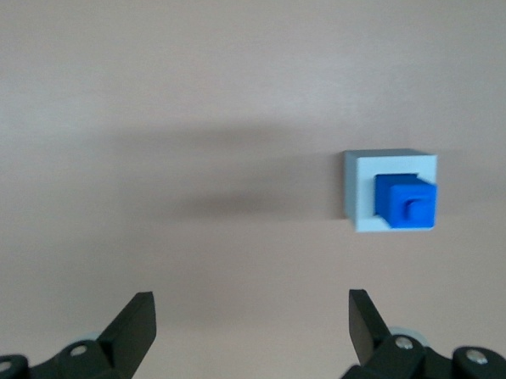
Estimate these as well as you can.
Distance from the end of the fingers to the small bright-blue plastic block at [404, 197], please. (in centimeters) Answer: 22.4
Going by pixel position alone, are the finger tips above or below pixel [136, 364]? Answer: above
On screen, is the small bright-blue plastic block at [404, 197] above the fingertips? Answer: yes
